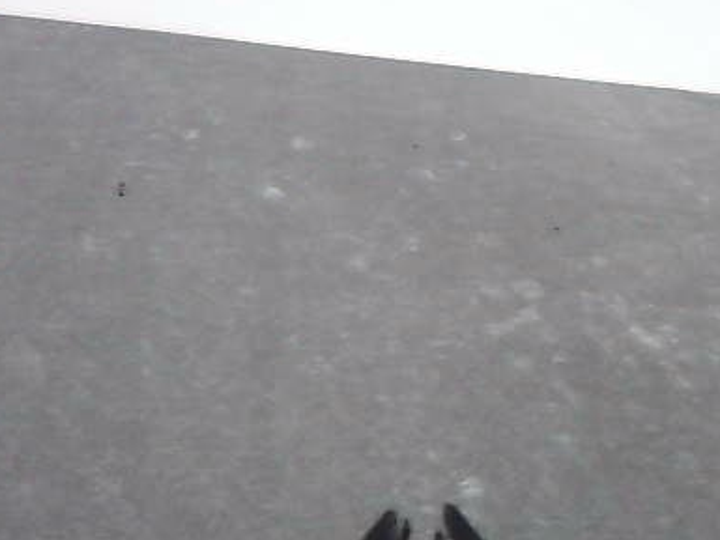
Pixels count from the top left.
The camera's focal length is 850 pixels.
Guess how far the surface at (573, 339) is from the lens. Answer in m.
0.386 m, roughly.
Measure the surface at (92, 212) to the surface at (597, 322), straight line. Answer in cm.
Approximately 25.2 cm.
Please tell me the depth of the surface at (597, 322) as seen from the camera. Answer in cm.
About 40.0 cm.
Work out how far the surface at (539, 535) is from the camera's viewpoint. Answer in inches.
I'd say 10.9 in.
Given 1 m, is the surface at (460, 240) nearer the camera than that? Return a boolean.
true
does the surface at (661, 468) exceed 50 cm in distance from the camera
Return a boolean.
false
